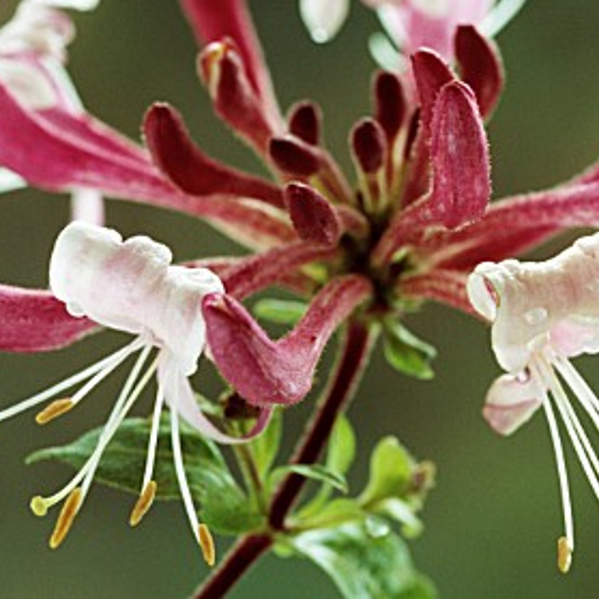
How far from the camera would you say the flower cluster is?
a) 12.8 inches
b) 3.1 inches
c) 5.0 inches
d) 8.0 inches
d
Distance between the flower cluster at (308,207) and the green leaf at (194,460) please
1.0 inches
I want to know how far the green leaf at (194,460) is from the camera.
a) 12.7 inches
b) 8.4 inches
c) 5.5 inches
b
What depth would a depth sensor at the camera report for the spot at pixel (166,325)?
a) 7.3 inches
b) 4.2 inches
a
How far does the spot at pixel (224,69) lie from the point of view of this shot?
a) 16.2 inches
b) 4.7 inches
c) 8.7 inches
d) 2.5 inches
c
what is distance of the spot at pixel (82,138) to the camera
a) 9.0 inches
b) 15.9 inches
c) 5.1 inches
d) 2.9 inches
a
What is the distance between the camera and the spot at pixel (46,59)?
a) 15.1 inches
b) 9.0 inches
b
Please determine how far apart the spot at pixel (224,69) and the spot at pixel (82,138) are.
0.6 inches
